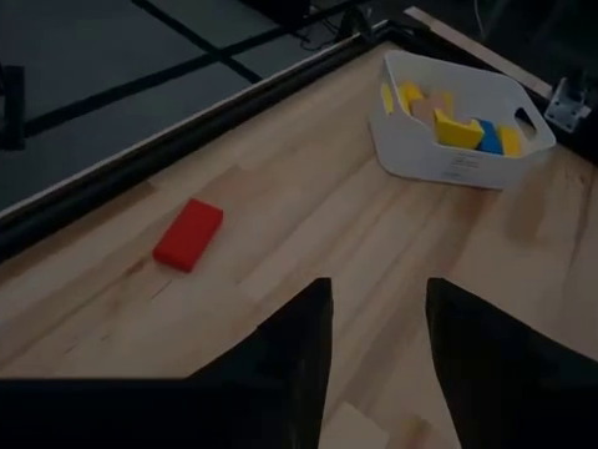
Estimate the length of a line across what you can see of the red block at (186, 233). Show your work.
Real span ≈ 3.2 cm
Opposite edges: (172, 224), (206, 246)
Span in pixels = √((206 − 172)² + (246 − 224)²) = 40 px
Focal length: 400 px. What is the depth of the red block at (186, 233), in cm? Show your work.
Distance from the camera = focal length × real span ÷ span in pixels = 400 × 3.2 ÷ 40 = 32.0 cm
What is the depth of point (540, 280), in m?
0.43
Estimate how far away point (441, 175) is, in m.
0.47
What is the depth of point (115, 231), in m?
0.33
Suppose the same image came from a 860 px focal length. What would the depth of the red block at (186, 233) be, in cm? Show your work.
Distance from the camera = focal length × real span ÷ span in pixels = 860 × 3.2 ÷ 40 = 68.8 cm
